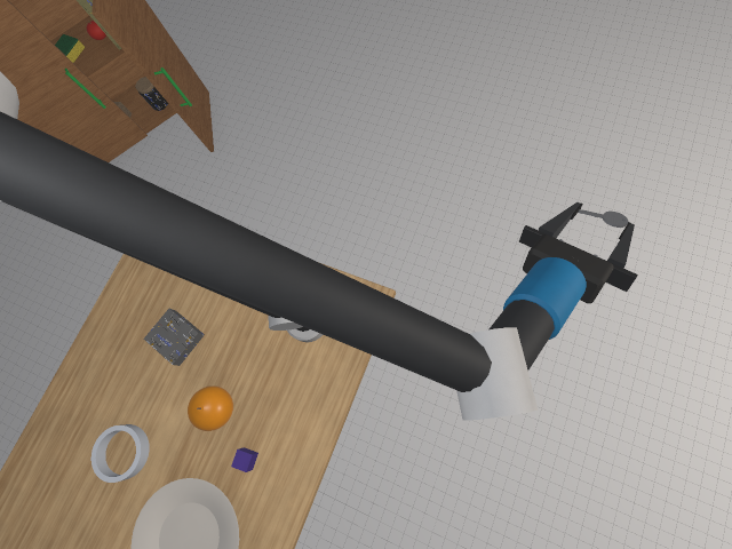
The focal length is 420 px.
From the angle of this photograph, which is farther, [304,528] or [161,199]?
[304,528]

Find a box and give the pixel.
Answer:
(174, 336)

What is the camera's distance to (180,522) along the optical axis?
2.322ft

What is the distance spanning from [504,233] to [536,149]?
1.129 feet

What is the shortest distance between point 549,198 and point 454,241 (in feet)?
1.17

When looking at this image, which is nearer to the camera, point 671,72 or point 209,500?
point 209,500

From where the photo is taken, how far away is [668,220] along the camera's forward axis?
1352 mm

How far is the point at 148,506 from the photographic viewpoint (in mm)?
710

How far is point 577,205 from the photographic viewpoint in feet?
1.55

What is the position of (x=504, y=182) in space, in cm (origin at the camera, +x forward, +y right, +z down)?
(146.1, 48.6, -32.2)

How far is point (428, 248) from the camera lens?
1428mm

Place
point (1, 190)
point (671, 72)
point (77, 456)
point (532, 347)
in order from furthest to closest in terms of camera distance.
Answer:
point (671, 72)
point (77, 456)
point (532, 347)
point (1, 190)

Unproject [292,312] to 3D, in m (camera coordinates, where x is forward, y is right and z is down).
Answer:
(0.258, -0.046, 0.024)

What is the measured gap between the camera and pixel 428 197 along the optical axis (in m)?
1.48

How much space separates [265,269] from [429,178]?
133.3cm

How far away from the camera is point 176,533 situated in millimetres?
703

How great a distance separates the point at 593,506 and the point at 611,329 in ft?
1.65

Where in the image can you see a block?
(245, 460)

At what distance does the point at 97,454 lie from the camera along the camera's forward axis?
2.436 ft
